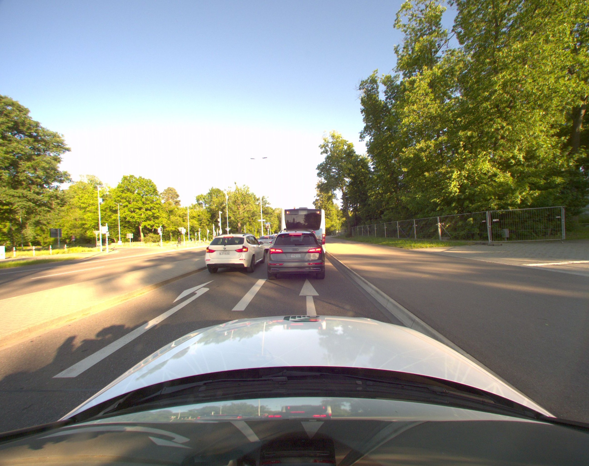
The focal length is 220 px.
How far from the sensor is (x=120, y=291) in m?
5.58

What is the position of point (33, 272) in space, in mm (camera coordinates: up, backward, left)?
(-1878, -10163, 12220)

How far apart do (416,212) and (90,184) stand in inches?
3669

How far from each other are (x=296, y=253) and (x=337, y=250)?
9.65 m

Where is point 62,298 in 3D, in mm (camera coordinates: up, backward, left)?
(-1476, -4926, 5269)

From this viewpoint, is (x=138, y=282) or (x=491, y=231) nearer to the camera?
(x=138, y=282)

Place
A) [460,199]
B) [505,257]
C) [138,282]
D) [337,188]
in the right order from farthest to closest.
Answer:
[337,188]
[460,199]
[505,257]
[138,282]

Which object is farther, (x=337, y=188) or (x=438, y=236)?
(x=337, y=188)

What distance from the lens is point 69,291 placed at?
224 inches

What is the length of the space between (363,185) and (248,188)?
4162cm

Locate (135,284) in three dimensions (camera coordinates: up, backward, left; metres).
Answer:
(-1.51, -6.33, 4.70)

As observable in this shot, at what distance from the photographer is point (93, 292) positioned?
554 cm

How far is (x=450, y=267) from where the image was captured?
7155 millimetres

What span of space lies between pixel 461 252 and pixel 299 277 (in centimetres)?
873

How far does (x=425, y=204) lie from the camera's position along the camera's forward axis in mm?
20744

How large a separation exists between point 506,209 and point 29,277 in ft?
76.1

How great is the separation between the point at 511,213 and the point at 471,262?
10735 mm

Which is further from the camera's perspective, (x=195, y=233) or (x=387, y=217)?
(x=195, y=233)

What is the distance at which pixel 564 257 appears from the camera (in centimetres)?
756

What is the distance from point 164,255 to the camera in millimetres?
17437

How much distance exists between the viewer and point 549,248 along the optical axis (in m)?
9.77

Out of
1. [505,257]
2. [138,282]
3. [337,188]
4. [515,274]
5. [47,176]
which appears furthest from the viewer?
[337,188]

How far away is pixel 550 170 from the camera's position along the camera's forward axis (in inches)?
642
